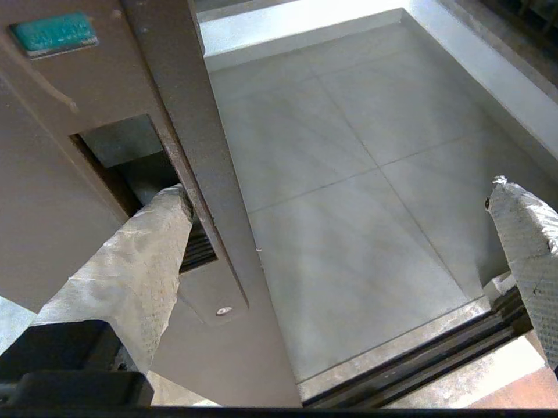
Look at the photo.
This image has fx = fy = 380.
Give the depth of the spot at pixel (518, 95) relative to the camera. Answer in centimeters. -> Approximately 137.5 cm
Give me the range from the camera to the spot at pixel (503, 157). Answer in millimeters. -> Approximately 1413 mm
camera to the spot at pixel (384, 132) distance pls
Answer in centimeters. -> Approximately 147.2 cm
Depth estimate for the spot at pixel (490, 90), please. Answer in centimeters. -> Approximately 148.2 cm
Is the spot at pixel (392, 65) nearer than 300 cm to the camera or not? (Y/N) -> Y
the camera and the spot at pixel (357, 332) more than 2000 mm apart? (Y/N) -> N
